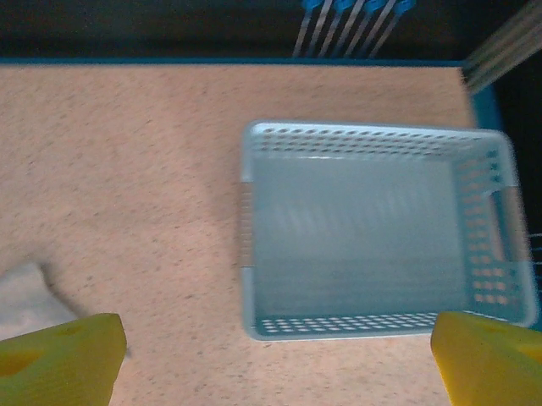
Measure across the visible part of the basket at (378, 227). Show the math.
Real size ≈ 20.9 cm
Edges: (384, 126), (391, 335)
Apparent size = √((391 - 384)² + (335 - 126)²) = 209 px
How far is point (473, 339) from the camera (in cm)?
7.5
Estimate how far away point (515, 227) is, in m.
0.347
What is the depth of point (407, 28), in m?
0.415
